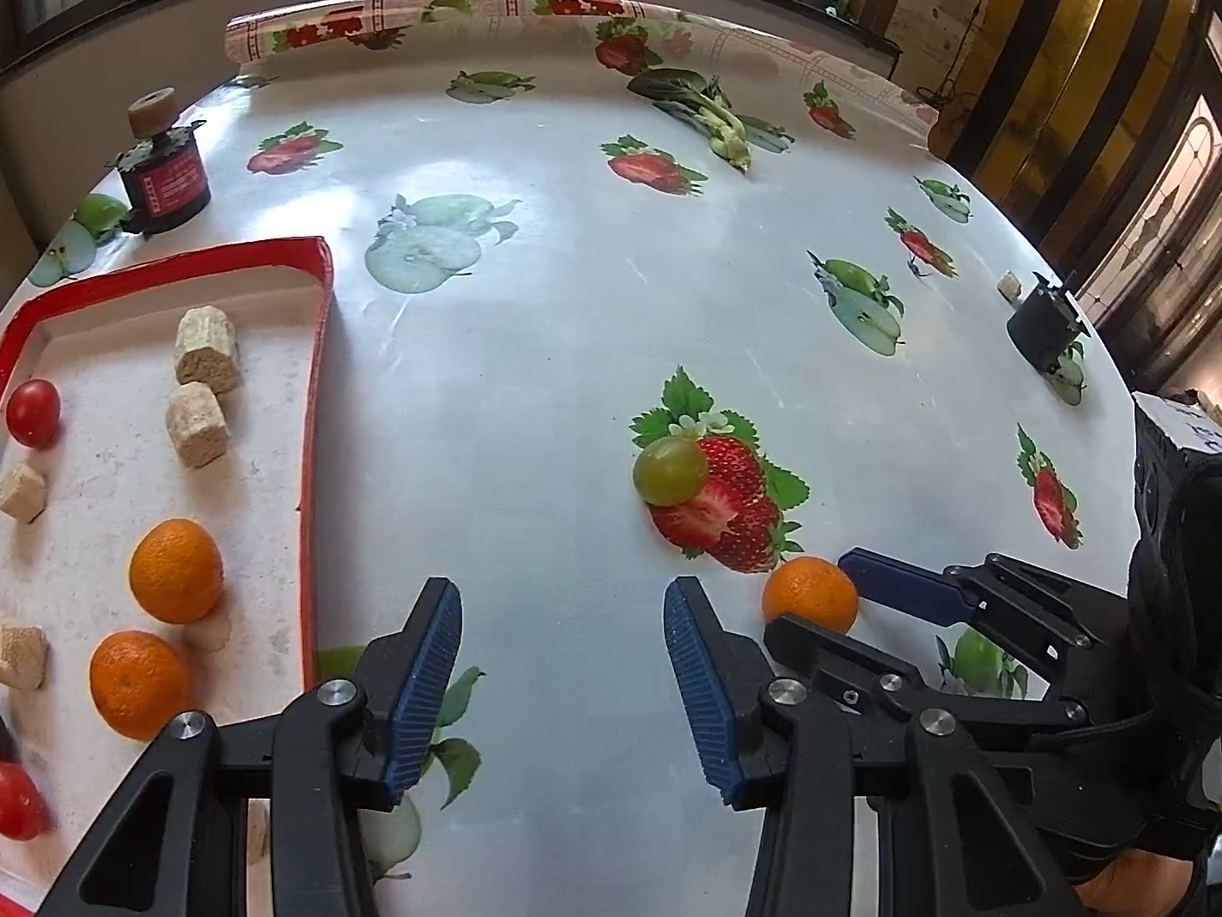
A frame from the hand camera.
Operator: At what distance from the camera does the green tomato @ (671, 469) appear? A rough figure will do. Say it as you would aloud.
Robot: eighteen centimetres
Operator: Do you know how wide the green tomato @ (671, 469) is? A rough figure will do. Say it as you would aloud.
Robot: three centimetres
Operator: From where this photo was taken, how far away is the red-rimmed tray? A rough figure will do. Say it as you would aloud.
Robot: seventeen centimetres
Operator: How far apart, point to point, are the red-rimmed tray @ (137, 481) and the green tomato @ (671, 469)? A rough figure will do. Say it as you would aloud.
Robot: twenty-one centimetres
